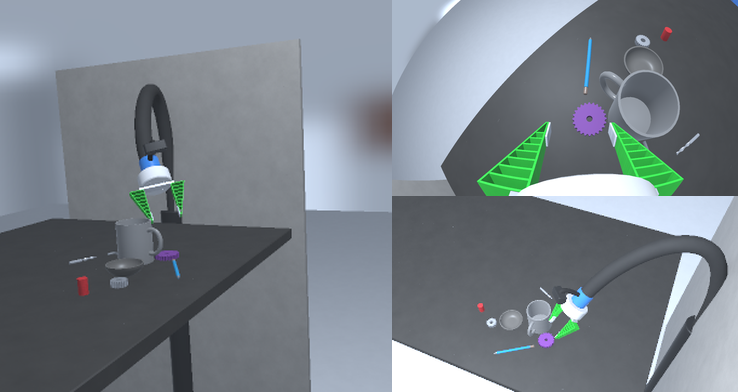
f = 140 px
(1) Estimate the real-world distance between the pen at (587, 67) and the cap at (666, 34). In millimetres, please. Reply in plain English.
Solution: The straight-line distance between the pen at (587, 67) and the cap at (666, 34) is 209 mm.
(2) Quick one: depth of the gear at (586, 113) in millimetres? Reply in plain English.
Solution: From the look of it, the gear at (586, 113) is 236 mm from the camera.
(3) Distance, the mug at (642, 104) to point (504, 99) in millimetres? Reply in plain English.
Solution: The segment joining the mug at (642, 104) and point (504, 99) has a length of 270 mm.
